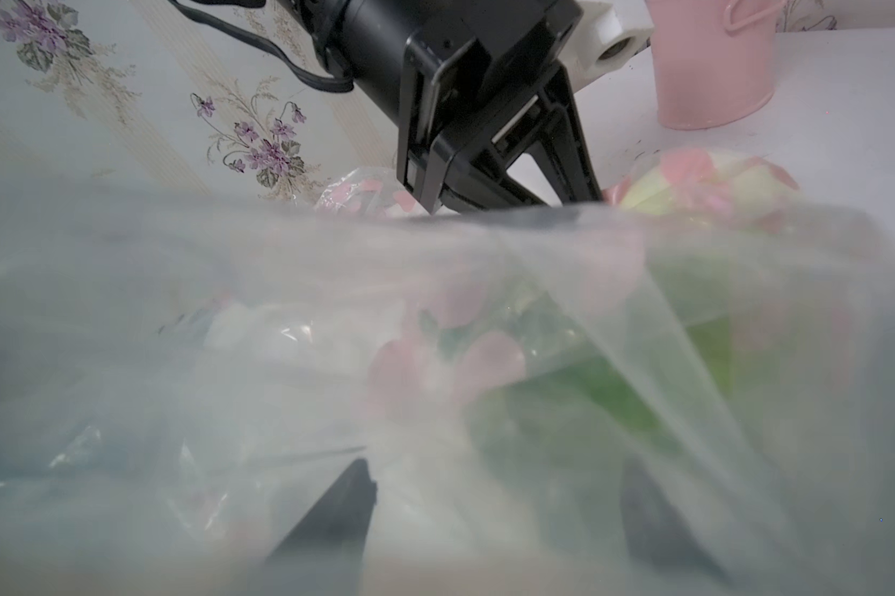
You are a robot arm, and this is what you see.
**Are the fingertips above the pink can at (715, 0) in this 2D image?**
No

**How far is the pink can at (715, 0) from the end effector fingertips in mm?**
Roughly 330mm

